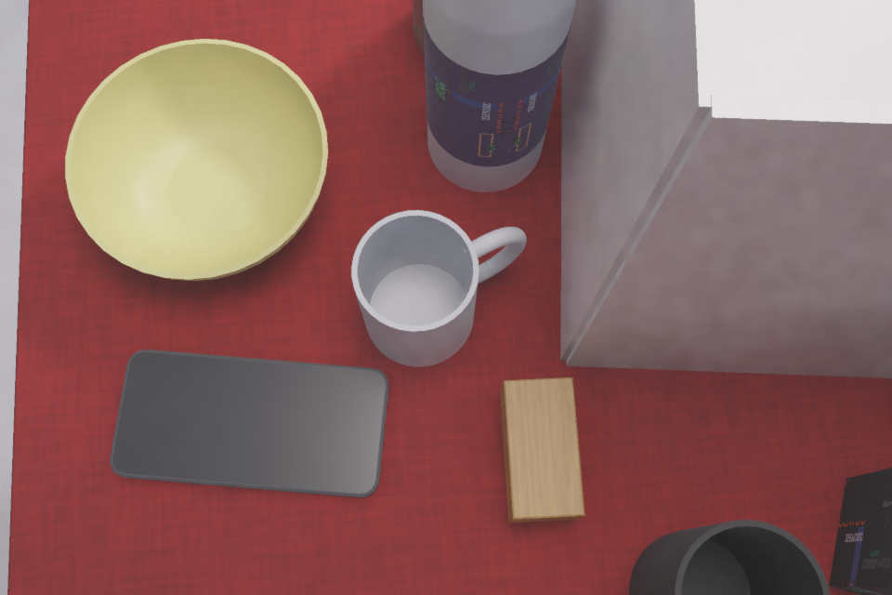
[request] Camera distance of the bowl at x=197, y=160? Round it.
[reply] 24 inches
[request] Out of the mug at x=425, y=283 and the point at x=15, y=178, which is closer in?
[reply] the mug at x=425, y=283
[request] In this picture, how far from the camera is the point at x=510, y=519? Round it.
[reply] 21 inches
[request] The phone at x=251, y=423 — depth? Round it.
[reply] 22 inches
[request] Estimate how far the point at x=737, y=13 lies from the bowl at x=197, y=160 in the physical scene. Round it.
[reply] 16 inches
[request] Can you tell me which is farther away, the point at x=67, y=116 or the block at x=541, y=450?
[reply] the point at x=67, y=116
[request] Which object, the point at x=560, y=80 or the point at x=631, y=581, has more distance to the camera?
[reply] the point at x=560, y=80
